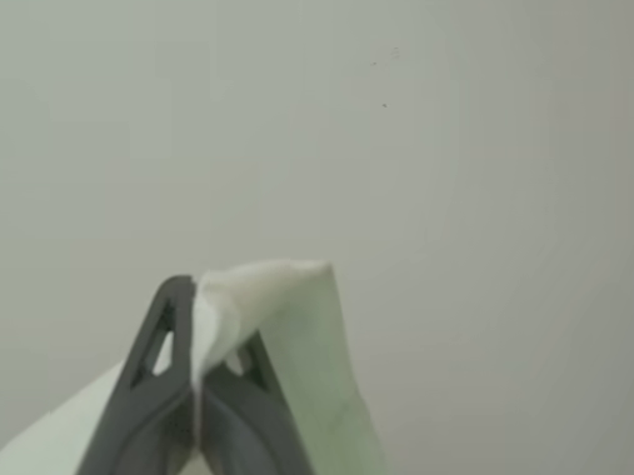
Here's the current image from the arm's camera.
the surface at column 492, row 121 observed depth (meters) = 0.337
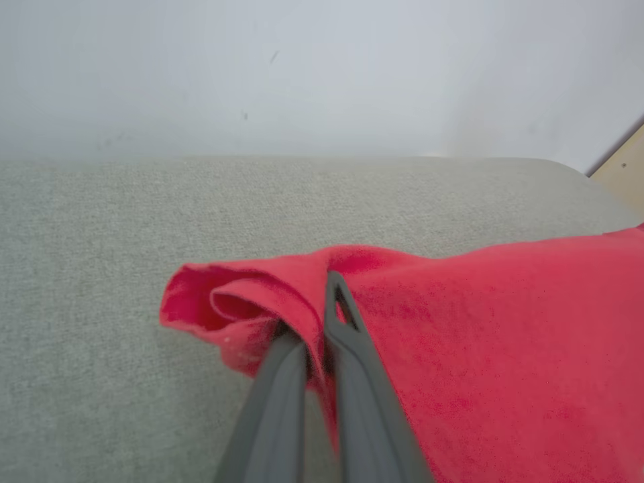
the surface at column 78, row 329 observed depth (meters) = 0.140
